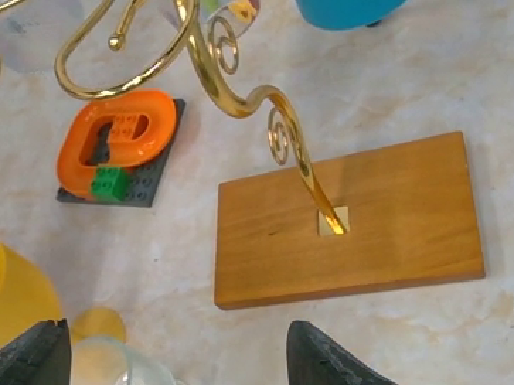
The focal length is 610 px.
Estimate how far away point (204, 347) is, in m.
0.533
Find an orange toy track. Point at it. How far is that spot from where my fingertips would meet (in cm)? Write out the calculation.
Where the fingertips would meet: at (173, 335), depth ≈ 14.9 cm
Orange toy track: at (138, 112), depth ≈ 65.4 cm
Forward = object depth - fingertip depth = 65.4 - 14.9 = 50.5 cm
Right of the fingertips ≈ -5.2 cm
Down from the fingertips ≈ -16.7 cm
Straight-line distance = √(forward² + right² + down²) = √(50.5² + (-5.2)² + (-16.7)²) = 53.4 cm
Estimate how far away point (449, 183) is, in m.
0.466
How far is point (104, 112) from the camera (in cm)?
68.0
